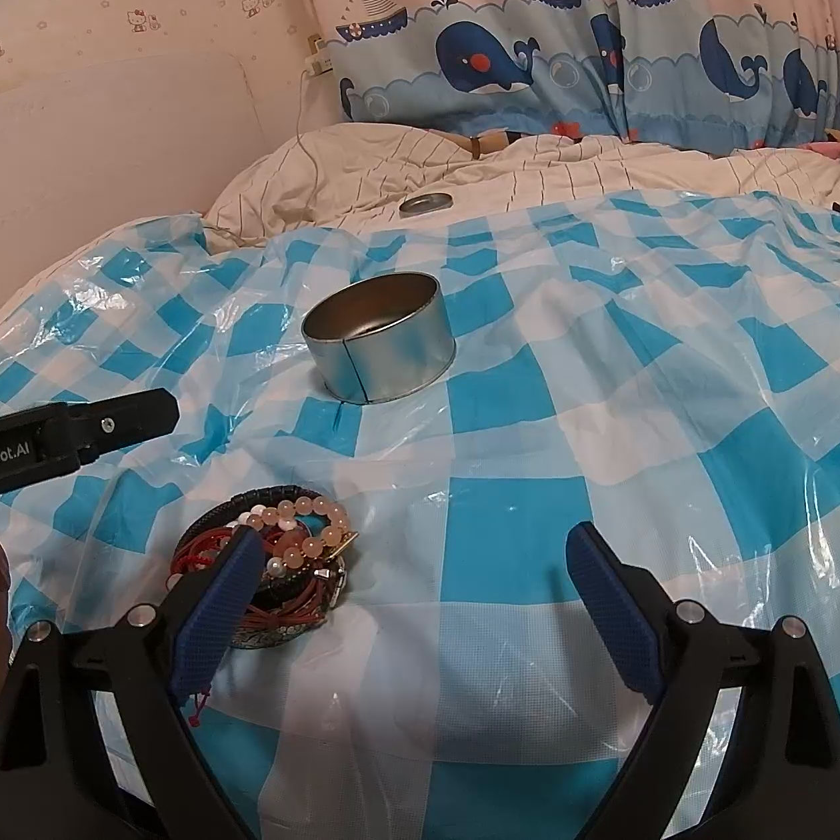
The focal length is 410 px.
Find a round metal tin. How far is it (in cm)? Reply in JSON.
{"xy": [380, 356], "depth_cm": 24.7}
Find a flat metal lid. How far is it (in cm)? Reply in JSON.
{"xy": [425, 205], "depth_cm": 69.1}
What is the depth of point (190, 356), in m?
0.36
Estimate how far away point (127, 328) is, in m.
0.40
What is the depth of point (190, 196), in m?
0.86
